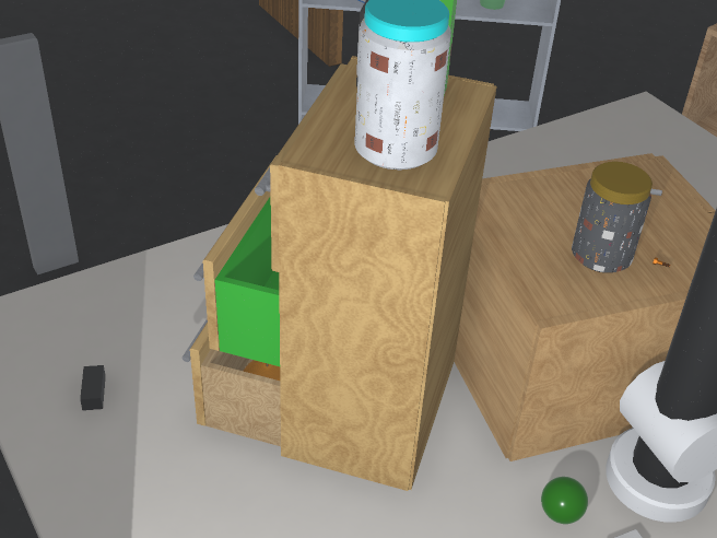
**Question:** The spot at pixel (469,332) is it farther from camera than the jar @ (612,217)?
**Answer:** yes

**Question:** Say whether the ball @ (564,500) is located less than 2 feet from the camera that shot this.
**Answer:** no

**Question:** How far is the block @ (93,387) from me, looking through this camera (feet)?
**Answer:** 4.2 feet

**Question:** Find the distance between the spot at pixel (434,515) and the camera. (in feet)
**Answer:** 3.9 feet

